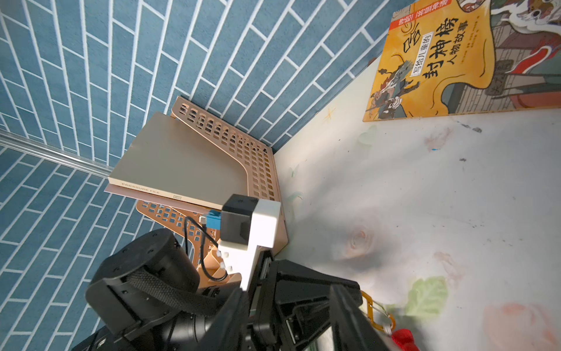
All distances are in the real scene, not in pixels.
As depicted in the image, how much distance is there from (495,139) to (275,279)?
0.793ft

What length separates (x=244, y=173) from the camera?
1.582 feet

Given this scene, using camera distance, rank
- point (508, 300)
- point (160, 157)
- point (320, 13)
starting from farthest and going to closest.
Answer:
point (160, 157)
point (320, 13)
point (508, 300)

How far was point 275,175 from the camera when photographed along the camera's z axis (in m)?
0.525

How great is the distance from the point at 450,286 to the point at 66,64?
0.758 metres

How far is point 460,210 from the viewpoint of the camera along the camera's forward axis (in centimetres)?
19.1

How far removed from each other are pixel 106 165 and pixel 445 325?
3.245ft

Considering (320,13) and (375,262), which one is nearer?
(375,262)

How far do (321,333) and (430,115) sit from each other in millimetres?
260

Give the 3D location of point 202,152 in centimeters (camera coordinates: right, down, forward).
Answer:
(-18.6, -6.1, 46.3)

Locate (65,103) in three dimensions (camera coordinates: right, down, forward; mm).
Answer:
(-572, -190, 517)

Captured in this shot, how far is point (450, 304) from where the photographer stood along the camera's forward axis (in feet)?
0.571

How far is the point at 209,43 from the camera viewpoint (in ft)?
1.307

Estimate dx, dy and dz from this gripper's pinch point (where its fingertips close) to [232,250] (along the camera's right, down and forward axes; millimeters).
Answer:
(-45, 8, 81)

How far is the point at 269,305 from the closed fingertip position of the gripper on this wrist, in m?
0.071

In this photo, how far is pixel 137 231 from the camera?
29.02 inches

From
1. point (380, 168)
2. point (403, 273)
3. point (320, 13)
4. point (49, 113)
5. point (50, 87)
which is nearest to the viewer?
point (403, 273)

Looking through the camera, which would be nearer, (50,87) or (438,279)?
(438,279)

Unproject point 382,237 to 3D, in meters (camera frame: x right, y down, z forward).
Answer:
(0.124, 0.065, 0.242)

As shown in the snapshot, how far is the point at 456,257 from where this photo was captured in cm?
18.1

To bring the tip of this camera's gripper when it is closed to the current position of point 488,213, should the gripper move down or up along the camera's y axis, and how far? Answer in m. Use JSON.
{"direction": "up", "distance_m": 0.023}

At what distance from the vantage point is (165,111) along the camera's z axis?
536 mm

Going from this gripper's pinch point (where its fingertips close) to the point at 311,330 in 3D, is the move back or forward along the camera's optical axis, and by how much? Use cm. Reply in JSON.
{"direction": "forward", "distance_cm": 7.2}

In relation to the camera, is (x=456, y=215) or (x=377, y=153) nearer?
(x=456, y=215)

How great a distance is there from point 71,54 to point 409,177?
0.677 meters

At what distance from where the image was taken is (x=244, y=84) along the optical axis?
0.463 m

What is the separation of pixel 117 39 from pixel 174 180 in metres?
0.299
